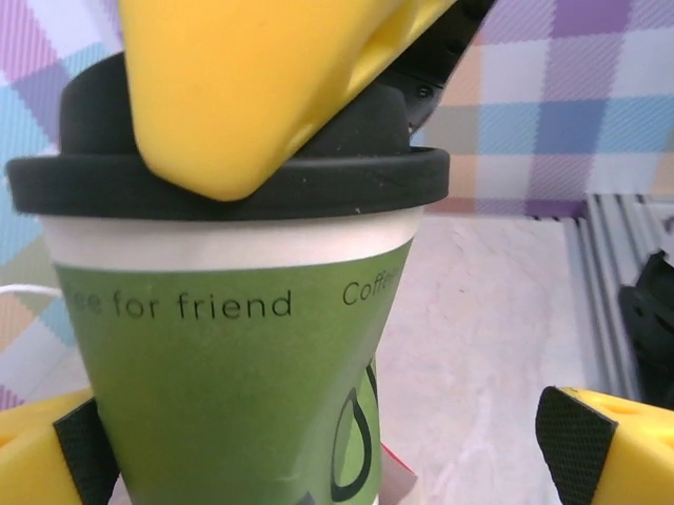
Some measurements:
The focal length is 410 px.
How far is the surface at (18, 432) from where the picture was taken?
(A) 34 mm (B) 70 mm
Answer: B
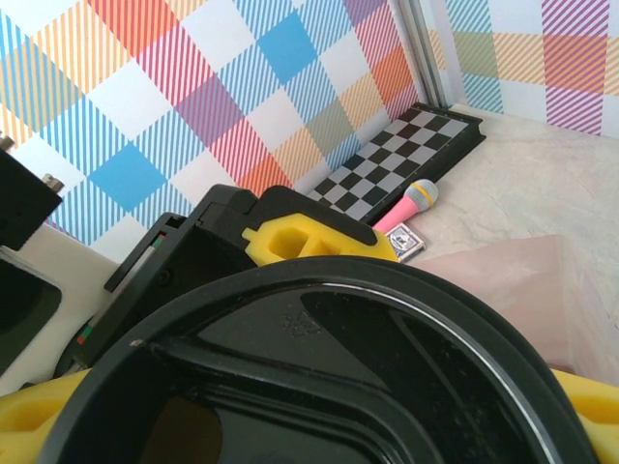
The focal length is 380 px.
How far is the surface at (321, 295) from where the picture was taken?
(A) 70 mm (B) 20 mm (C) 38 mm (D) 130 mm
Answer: A
